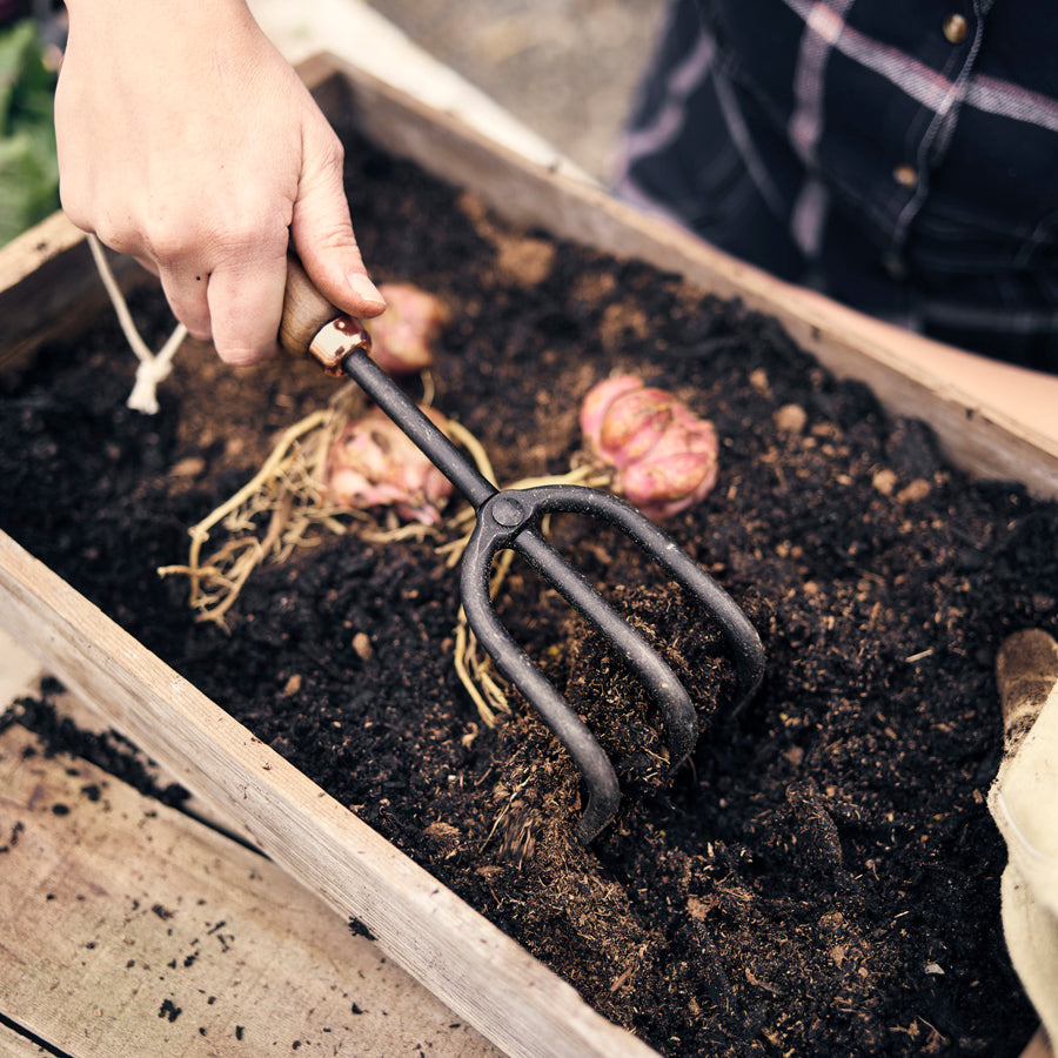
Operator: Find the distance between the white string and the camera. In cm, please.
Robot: 40.5
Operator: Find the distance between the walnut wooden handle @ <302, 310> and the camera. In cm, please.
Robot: 35.4
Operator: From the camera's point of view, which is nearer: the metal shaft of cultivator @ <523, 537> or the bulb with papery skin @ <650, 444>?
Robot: metal shaft of cultivator
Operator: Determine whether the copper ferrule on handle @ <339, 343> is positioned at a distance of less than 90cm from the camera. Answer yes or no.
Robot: Yes.
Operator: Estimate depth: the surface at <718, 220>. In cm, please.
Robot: 51.5
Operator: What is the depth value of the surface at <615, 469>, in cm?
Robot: 40.4
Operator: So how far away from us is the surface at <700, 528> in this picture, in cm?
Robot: 39.9
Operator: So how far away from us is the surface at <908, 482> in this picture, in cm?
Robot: 40.6
